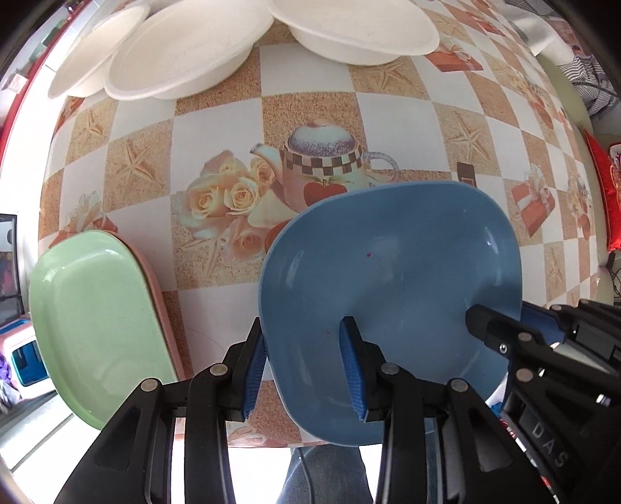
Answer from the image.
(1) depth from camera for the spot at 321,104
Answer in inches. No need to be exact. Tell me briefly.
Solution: 5 inches from the camera.
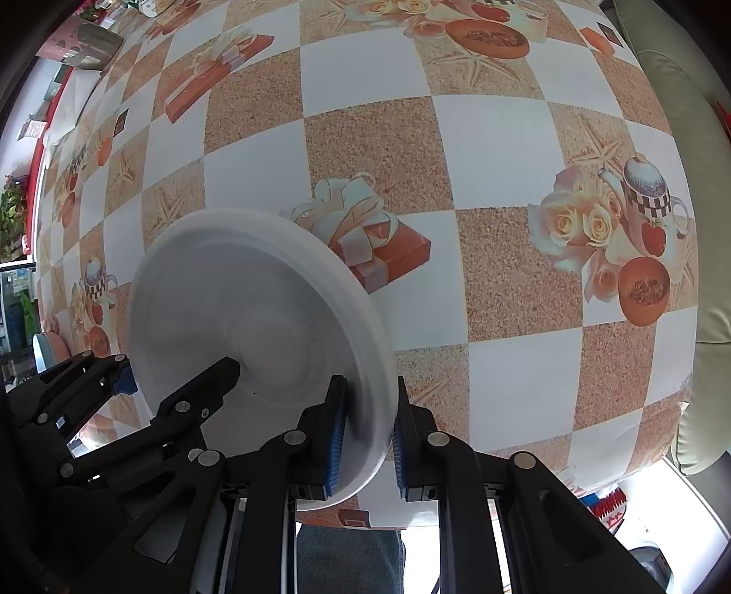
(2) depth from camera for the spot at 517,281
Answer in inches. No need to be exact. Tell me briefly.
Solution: 5 inches from the camera.
